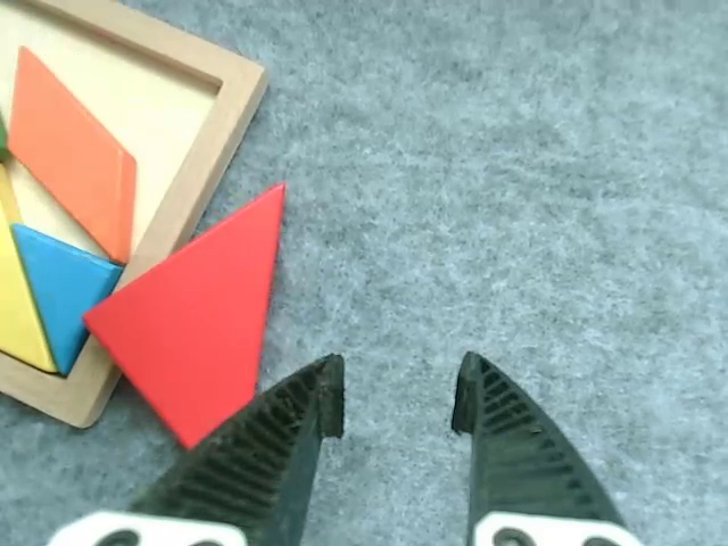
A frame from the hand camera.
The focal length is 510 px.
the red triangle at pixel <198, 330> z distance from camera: 144 millimetres
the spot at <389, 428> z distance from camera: 154 millimetres
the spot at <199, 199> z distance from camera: 155 millimetres
